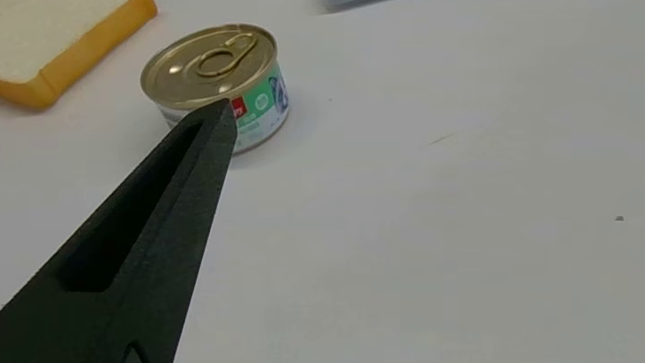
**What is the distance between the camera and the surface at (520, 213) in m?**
0.228 m

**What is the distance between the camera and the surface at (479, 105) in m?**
0.276 m

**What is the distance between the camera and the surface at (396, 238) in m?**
0.234 m

